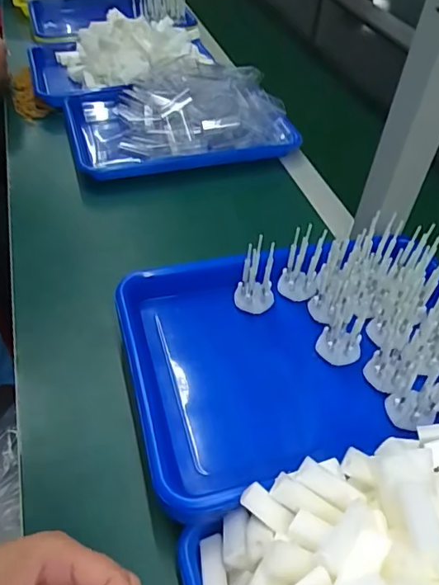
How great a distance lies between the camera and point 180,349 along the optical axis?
0.514 m

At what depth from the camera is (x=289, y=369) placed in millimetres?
489

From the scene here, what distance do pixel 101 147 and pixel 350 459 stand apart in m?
0.642

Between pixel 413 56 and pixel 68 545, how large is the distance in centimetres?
48.7

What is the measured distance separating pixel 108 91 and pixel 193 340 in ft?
1.765

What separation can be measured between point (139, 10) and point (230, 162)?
1.874 feet

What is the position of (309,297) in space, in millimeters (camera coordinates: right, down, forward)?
(91, 7, 500)

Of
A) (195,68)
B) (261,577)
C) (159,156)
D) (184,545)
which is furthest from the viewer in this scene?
(195,68)

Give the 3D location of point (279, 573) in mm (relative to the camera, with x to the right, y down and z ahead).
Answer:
(35, 162, 264)

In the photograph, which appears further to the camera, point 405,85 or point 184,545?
point 405,85

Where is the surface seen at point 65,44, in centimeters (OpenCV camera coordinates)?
(-29.9, -47.3, 98.6)

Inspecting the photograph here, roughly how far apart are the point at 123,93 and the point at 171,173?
216mm

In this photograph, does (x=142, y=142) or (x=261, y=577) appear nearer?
(x=261, y=577)

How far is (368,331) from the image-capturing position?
0.471 meters

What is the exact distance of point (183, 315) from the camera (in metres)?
0.503

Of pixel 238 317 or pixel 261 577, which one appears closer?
pixel 261 577

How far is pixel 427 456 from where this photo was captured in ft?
1.040

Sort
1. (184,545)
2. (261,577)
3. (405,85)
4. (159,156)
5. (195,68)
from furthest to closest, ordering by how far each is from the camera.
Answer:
(195,68), (159,156), (405,85), (184,545), (261,577)

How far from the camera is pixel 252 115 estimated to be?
2.633ft

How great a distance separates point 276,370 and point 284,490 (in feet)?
0.633

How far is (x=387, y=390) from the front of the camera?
41.7cm

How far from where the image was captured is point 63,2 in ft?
4.002

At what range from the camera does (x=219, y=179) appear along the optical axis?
74.7 centimetres
